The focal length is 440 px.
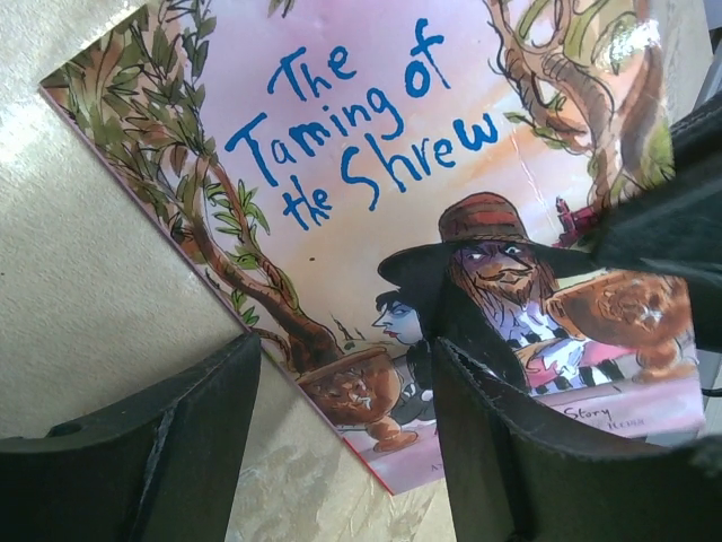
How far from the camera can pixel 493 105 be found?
10.5 centimetres

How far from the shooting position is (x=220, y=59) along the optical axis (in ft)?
0.35

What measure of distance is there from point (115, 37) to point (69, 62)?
0.043 feet

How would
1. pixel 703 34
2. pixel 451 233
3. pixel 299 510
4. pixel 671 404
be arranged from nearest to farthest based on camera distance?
1. pixel 451 233
2. pixel 671 404
3. pixel 299 510
4. pixel 703 34

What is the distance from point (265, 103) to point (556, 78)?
0.229 ft

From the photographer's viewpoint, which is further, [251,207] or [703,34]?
[703,34]

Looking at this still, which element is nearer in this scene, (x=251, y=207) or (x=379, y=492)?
(x=251, y=207)

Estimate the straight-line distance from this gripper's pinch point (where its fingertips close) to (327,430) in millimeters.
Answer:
49

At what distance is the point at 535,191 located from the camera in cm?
11.3

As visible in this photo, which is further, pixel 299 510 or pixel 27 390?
pixel 299 510

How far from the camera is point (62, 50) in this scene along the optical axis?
109 millimetres

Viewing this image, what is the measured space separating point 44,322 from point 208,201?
0.173 feet

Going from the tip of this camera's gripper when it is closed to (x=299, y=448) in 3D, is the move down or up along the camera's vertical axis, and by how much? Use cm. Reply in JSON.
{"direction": "down", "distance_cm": 4.3}

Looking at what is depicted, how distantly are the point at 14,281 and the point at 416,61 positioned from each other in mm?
113

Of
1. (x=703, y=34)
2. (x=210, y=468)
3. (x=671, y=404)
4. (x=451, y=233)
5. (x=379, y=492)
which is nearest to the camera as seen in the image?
(x=210, y=468)

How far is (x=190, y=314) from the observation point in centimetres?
13.7

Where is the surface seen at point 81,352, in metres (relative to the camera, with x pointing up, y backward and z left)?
(-0.022, -0.120, 0.079)

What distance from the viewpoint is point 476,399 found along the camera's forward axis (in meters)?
0.09

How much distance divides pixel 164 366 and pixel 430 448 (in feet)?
0.36

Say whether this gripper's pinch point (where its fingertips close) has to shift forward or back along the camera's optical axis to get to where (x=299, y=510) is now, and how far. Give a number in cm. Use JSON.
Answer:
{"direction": "forward", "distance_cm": 2.4}

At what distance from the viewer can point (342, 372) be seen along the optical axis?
0.16 metres

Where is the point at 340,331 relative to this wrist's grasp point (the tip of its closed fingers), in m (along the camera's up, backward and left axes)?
(0.006, 0.001, 0.001)

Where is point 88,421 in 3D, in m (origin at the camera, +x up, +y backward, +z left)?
(-0.026, -0.078, 0.050)

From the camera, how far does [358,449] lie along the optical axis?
0.599 feet

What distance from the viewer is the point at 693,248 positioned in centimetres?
10.2

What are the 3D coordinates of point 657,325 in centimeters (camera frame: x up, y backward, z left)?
(-1.5, -13.0, -8.6)

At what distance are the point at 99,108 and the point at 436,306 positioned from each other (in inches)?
4.27
